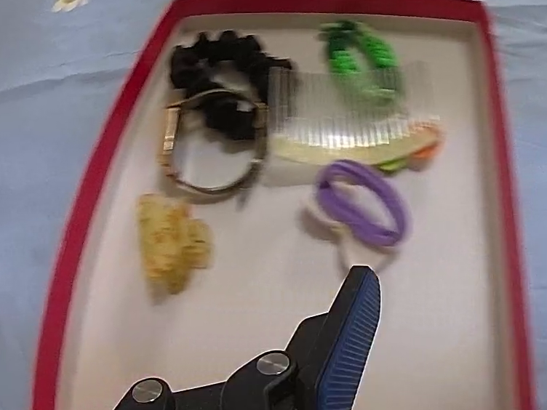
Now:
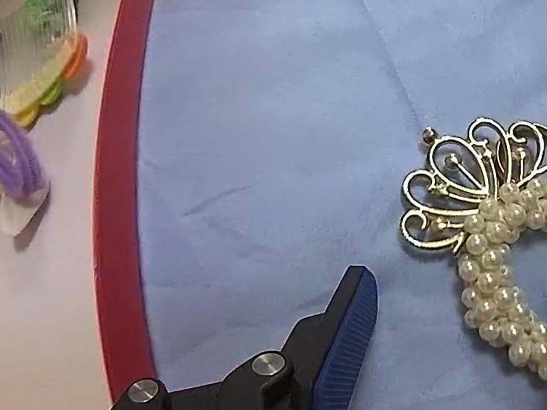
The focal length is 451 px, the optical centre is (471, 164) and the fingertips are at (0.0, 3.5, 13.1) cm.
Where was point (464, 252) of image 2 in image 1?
out of view
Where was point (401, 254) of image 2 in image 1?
out of view
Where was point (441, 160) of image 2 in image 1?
out of view
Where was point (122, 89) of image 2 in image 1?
[505, 190]
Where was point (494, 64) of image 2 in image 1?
out of view
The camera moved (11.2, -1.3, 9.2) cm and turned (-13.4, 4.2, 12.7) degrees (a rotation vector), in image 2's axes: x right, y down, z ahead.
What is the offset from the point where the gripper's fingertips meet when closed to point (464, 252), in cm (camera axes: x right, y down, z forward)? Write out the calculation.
In image 1: out of view, so can't triangulate
Depth by eye ≈ 12.6 cm
Right of the camera = (x - centre x) × depth / focal length = (464 - 471) × 12.6 / 451 = -0.2 cm
Down from the camera = (y - centre y) × depth / focal length = (252 - 164) × 12.6 / 451 = 2.5 cm
Offset = (right, down, depth) - fingertips = (-0.2, 2.5, 12.6) - (0.0, 3.5, 13.1) = (-0.2, -1.0, -0.5) cm
Between the fingers? maybe
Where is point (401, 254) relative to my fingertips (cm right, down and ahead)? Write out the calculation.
In image 1: out of view, so can't triangulate
Depth by eye ≈ 12.8 cm
Right of the camera = (x - centre x) × depth / focal length = (401 - 471) × 12.8 / 451 = -2.0 cm
Down from the camera = (y - centre y) × depth / focal length = (254 - 164) × 12.8 / 451 = 2.6 cm
Offset = (right, down, depth) - fingertips = (-2.0, 2.6, 12.8) - (0.0, 3.5, 13.1) = (-2.0, -0.9, -0.3) cm
Between the fingers? maybe
